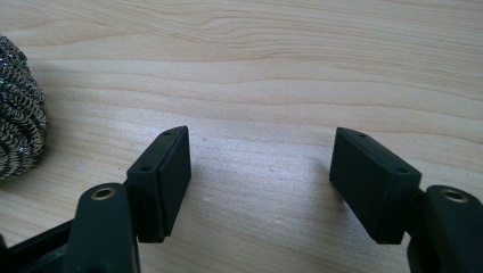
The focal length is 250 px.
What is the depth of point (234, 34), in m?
0.150
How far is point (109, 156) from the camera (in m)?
0.111
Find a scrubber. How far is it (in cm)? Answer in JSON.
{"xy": [17, 131], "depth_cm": 9.4}
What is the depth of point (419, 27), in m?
0.156
